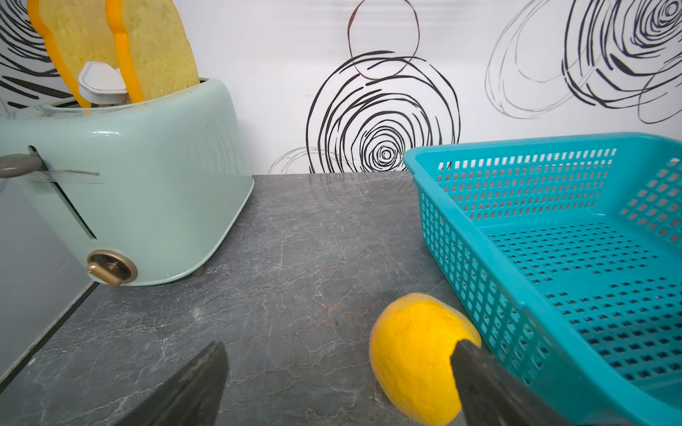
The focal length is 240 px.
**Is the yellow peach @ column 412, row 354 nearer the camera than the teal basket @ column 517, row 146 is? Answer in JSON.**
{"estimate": true}

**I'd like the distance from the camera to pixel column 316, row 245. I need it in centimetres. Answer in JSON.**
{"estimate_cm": 31.1}

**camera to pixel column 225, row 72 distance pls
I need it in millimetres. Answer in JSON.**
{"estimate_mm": 417}

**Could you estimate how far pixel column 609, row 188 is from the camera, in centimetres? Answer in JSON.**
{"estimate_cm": 33.5}

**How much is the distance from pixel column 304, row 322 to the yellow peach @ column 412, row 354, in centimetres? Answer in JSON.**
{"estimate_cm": 12.0}

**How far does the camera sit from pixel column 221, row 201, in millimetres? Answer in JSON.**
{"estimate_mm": 296}

